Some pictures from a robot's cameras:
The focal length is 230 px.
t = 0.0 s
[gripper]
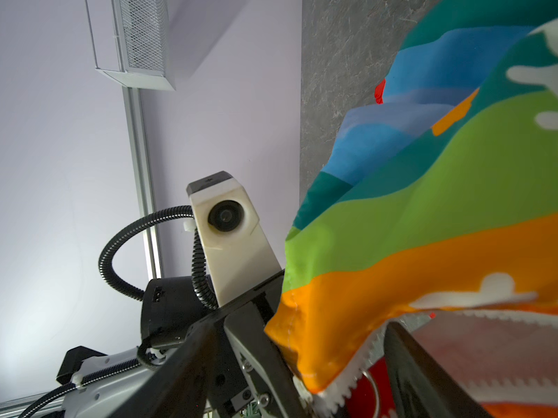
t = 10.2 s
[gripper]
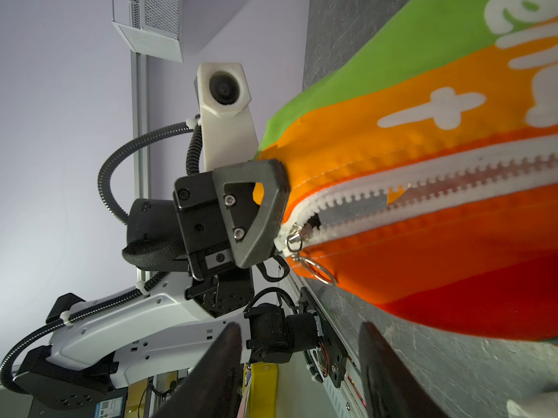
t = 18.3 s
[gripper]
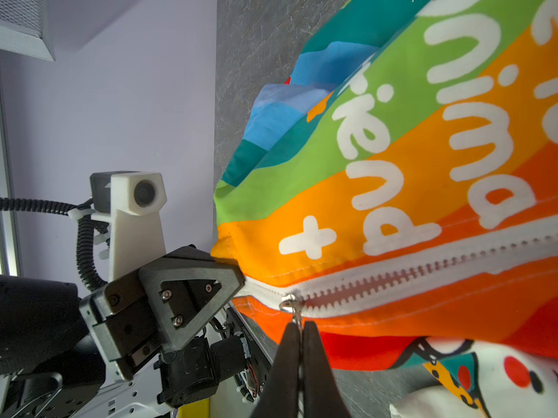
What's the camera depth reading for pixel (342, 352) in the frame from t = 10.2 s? About 0.388 m.
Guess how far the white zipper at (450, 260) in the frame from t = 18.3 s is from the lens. About 0.104 m.
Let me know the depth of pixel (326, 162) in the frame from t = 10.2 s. About 0.090 m.
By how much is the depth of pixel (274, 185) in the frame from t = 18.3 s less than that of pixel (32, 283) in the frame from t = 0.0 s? 0.471 m.
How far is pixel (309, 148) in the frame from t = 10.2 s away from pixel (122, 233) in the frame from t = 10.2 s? About 0.679 m.
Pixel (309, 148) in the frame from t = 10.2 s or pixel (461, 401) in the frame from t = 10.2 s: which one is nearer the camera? Pixel (309, 148) in the frame from t = 10.2 s.
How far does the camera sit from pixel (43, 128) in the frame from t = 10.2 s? About 0.554 m.
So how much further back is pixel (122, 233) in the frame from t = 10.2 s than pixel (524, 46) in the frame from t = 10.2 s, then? About 0.564 m.
